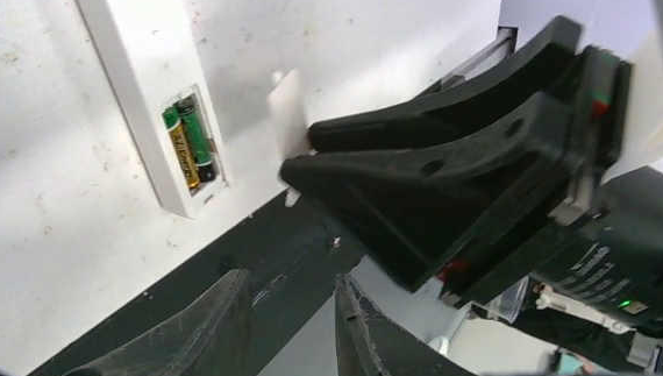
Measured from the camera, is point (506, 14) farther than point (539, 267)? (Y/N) Y
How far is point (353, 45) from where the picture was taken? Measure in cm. 38.0
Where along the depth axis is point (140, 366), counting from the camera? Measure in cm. 7.5
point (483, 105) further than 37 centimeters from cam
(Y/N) N
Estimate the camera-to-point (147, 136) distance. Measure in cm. 22.1
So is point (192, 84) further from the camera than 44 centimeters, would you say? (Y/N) N
